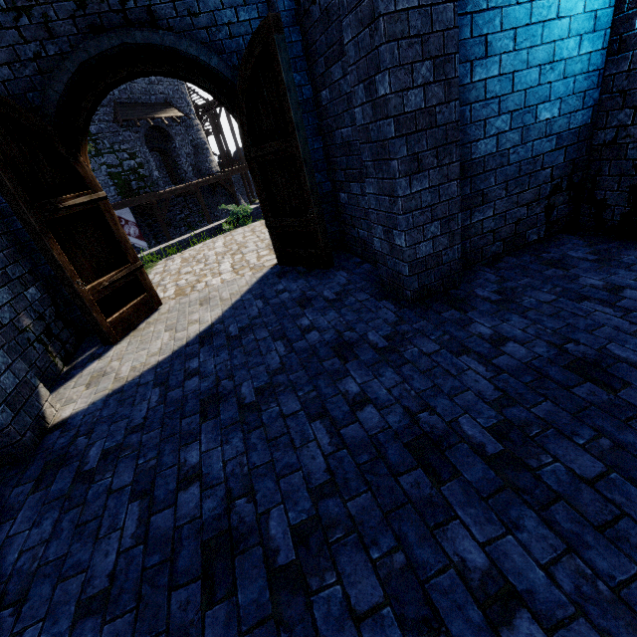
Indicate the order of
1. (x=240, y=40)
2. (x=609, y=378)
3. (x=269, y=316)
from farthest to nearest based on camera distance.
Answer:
(x=240, y=40) > (x=269, y=316) > (x=609, y=378)

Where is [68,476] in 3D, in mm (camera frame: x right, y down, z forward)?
(-2224, 1402, 2830)

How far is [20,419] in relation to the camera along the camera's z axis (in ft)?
10.6

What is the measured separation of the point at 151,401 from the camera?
3.51m

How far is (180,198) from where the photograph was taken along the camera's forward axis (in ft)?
82.3

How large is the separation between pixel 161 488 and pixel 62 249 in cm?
383

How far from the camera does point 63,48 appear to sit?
4434 mm

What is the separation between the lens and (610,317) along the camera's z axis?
118 inches

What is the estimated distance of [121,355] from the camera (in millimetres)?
4660

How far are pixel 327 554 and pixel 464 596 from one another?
713 mm

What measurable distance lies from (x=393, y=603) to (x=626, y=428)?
1.83m

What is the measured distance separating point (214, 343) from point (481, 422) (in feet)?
10.8

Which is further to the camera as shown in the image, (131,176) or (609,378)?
(131,176)

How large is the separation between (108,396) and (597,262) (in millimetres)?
6125

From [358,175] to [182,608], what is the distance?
4972mm

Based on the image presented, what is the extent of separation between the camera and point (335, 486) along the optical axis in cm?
218

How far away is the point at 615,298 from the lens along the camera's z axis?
127 inches

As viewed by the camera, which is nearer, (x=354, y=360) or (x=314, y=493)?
(x=314, y=493)

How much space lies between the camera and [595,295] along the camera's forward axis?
3340 mm

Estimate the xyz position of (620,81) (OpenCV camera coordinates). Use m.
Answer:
(3.53, -2.77, 3.72)

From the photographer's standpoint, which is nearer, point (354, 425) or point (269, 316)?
point (354, 425)

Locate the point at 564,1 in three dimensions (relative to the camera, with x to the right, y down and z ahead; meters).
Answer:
(2.67, -3.44, 3.46)

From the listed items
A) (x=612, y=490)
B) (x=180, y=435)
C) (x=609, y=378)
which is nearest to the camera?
(x=612, y=490)
